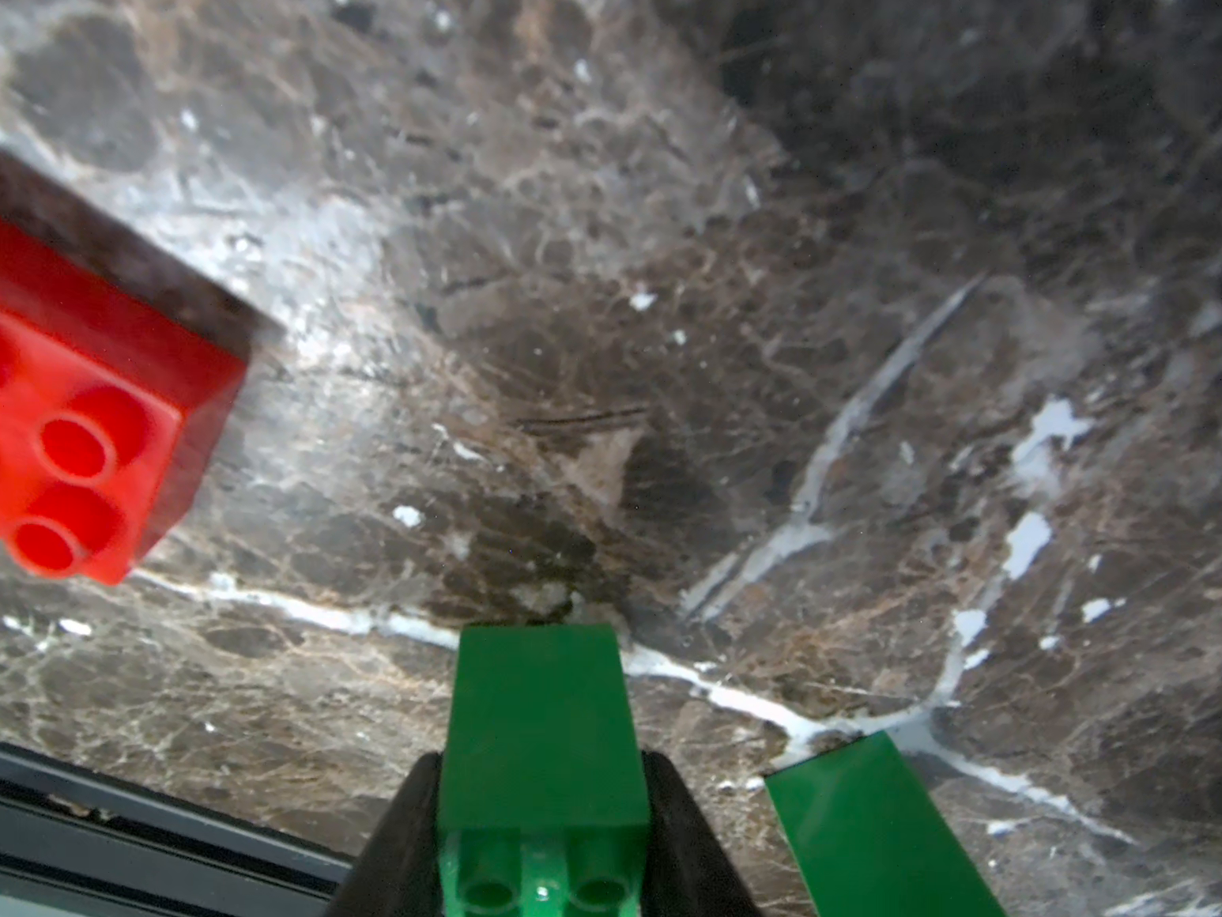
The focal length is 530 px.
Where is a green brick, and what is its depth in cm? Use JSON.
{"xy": [542, 825], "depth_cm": 7.5}
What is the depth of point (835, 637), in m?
0.11
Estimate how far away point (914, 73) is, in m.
0.07
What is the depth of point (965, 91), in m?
0.07
